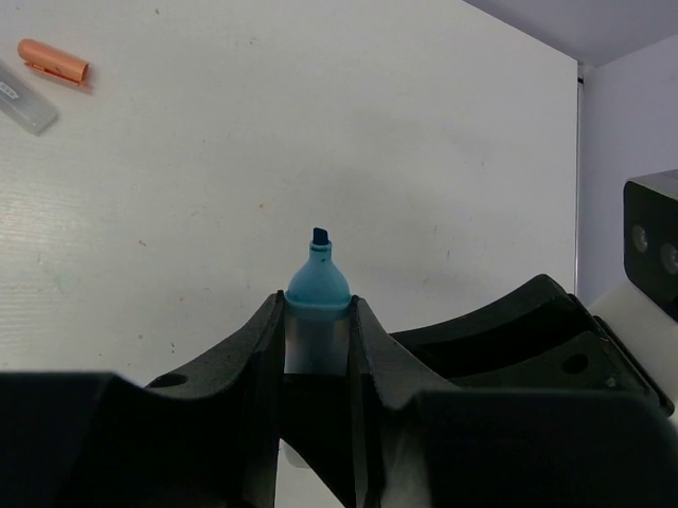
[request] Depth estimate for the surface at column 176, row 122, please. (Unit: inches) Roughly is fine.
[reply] 14 in
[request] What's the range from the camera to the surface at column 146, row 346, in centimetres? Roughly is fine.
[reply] 34 cm
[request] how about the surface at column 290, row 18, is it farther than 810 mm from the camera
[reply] no
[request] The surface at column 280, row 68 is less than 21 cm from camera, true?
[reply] no
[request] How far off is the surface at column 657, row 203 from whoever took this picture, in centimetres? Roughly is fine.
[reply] 12 cm
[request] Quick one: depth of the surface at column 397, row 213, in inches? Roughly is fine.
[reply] 18 in
